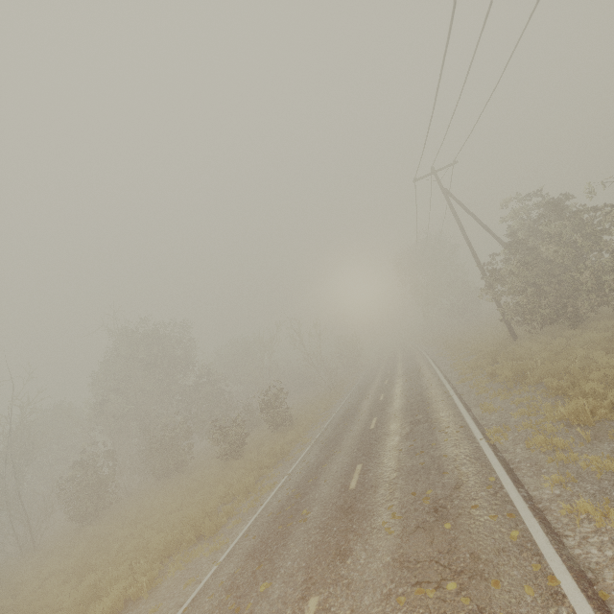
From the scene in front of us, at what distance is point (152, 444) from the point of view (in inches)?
941

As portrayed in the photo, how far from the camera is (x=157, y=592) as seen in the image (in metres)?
8.22

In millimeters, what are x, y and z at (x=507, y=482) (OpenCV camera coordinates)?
(3955, 3462, 6070)

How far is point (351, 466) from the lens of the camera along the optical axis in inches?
393

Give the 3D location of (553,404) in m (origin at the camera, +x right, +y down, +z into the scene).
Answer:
(7.01, 2.78, 8.75)

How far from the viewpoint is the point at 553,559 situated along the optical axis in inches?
162

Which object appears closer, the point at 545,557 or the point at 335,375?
the point at 545,557

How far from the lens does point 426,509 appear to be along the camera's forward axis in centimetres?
618

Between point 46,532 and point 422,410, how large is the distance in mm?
34230

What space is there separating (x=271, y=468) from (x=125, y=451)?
1955 cm

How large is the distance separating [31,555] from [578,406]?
28.2 metres

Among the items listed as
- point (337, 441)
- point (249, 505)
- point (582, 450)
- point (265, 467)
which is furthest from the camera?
point (265, 467)

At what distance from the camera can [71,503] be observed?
786 inches

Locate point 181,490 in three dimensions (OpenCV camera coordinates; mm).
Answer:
(-7118, 10445, 17453)

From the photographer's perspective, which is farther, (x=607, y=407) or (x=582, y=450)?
(x=607, y=407)

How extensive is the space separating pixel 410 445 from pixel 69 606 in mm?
11533

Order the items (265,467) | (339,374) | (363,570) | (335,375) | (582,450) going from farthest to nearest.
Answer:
(339,374) → (335,375) → (265,467) → (582,450) → (363,570)

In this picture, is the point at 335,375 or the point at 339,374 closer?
the point at 335,375

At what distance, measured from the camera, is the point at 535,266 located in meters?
15.3

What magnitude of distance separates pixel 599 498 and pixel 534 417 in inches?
151

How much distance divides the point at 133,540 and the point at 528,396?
16.3 m

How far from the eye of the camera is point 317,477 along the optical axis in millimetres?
10391

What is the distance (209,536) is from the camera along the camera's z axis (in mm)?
10305
